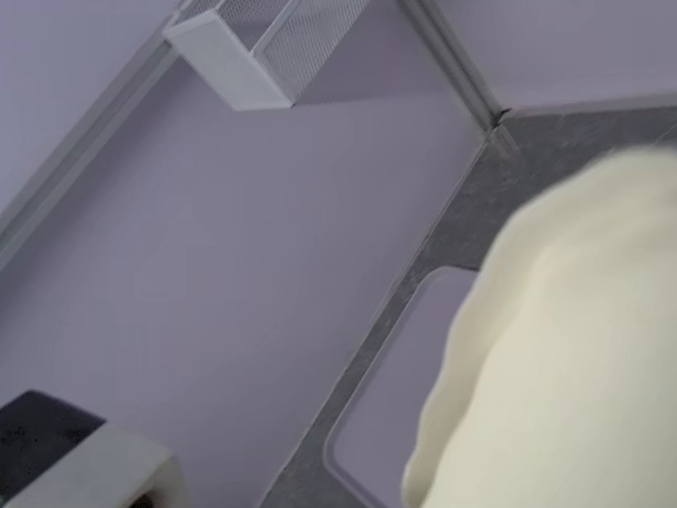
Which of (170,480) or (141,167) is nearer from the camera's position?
(170,480)

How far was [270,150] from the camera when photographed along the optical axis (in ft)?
2.26

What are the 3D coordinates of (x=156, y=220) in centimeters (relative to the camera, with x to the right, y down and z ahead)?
(-19.5, -3.2, 63.4)

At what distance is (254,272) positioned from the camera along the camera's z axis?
2.270 ft

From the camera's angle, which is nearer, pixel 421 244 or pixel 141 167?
pixel 141 167

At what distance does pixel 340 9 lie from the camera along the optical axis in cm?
55.7

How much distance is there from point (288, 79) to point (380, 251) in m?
0.31

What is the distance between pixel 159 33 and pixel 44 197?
0.19m

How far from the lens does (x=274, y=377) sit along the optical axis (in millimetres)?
715

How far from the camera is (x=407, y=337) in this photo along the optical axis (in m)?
0.66

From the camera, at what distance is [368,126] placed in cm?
75.5

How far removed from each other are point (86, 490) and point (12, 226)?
1.669ft

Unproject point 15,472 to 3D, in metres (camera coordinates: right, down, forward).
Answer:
(-0.065, 0.043, 0.118)

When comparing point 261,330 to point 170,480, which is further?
point 261,330

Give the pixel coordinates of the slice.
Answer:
(613,420)

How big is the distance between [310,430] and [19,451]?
1.924 feet

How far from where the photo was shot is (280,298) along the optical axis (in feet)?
2.34

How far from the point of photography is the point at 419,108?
0.79 m
